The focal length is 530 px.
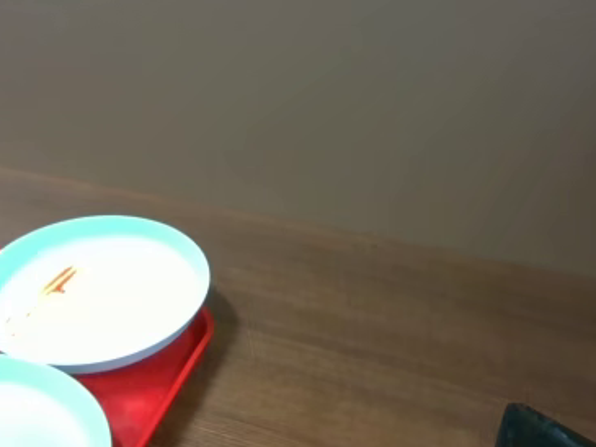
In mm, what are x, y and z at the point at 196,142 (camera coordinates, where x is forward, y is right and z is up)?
(630, -122, 97)

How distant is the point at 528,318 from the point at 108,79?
0.522 metres

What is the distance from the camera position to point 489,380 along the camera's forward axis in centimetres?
41.9

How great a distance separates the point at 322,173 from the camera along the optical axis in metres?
0.617

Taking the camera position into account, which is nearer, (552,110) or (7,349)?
(7,349)

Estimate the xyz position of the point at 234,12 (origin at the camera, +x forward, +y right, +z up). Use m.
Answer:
(0.565, -0.069, 0.226)

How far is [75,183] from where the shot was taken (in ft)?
2.215

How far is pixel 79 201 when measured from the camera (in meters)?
0.624

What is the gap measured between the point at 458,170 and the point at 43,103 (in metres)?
0.506

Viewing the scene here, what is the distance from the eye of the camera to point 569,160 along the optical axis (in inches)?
22.23

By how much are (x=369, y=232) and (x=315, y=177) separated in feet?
0.300

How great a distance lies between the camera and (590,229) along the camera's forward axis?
0.588 m

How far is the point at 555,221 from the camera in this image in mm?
591

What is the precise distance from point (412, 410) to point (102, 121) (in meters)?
0.491

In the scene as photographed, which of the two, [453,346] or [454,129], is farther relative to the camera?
[454,129]

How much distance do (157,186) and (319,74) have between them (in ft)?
0.808

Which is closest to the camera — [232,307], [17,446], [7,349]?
[17,446]

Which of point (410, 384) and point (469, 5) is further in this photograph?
point (469, 5)

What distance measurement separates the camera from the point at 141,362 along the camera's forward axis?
0.367 meters

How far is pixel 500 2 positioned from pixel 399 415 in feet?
1.278

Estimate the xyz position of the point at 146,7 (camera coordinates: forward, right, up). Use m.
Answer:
(0.578, -0.169, 0.241)

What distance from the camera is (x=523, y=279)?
58.5 centimetres

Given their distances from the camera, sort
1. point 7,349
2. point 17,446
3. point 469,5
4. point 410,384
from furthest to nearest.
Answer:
point 469,5, point 410,384, point 7,349, point 17,446
